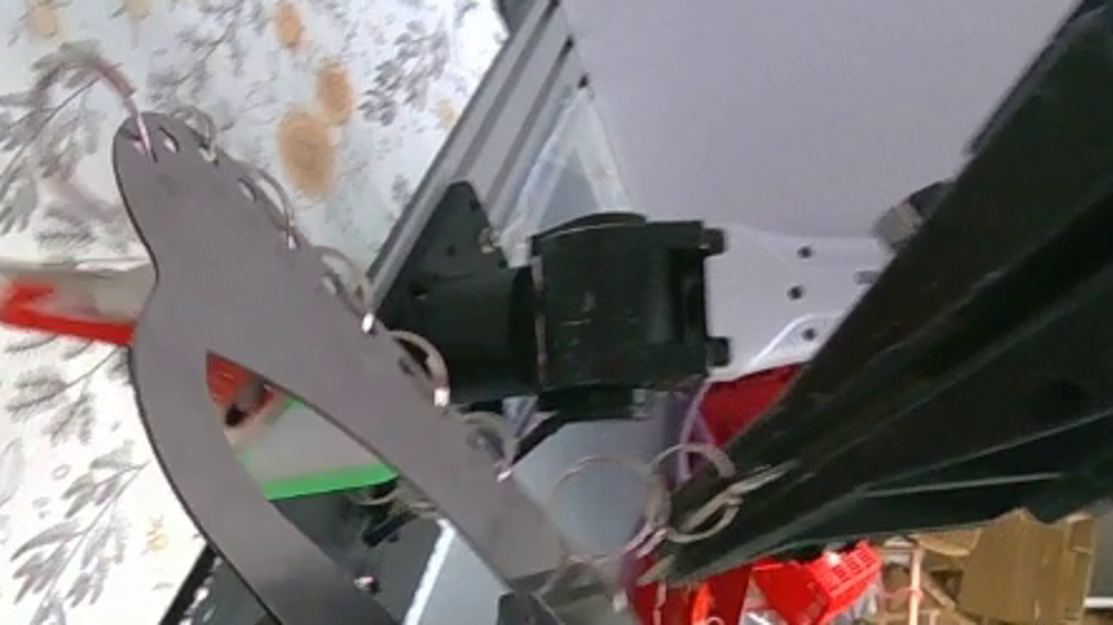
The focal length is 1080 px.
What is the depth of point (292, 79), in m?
0.477
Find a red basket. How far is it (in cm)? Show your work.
Location: (812, 591)
Edge pixels: (764, 604), (873, 584)
Apparent size = sqrt((873 - 764)**2 + (604 - 584)**2) = 111 px
Physical size ~ 33.1 cm
Depth = focal length * physical size / apparent size = 1080 * 33.1 / 111 = 322.1 cm
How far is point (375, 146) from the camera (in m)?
0.529
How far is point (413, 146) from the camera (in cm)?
55.9
